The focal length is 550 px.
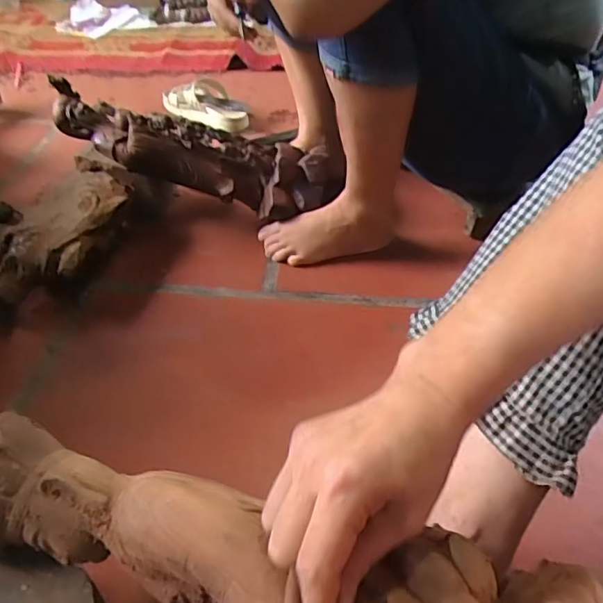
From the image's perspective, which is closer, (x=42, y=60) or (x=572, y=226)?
(x=572, y=226)

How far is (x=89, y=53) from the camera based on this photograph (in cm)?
142.4

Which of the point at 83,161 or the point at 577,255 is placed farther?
the point at 83,161

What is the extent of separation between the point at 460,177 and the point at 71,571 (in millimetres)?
629

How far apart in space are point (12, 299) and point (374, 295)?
48.3cm

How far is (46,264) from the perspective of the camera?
0.71 m

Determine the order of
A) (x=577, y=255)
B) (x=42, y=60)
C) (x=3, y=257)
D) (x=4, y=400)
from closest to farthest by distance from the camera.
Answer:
(x=577, y=255) → (x=4, y=400) → (x=3, y=257) → (x=42, y=60)

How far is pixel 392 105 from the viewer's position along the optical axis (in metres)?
0.62

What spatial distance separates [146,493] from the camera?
1.021 ft

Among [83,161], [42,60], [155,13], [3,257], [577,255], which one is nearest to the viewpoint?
[577,255]

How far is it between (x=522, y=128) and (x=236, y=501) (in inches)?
22.44

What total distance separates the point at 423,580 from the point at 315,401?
1.186ft

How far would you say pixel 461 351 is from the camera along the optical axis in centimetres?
29.0

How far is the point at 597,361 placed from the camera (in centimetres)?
38.7

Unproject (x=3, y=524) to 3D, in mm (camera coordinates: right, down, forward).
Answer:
(-185, 138, 341)

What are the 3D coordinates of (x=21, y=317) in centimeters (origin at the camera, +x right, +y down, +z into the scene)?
(-36.2, 2.0, 71.2)

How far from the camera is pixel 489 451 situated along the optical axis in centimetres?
41.0

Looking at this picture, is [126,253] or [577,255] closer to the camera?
[577,255]

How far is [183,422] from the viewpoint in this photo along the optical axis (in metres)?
0.62

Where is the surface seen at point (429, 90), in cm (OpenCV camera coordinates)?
(14.6, -23.9, 62.5)

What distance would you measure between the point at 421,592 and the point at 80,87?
1421 millimetres

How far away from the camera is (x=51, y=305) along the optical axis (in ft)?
2.39

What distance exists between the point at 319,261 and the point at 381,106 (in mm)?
253
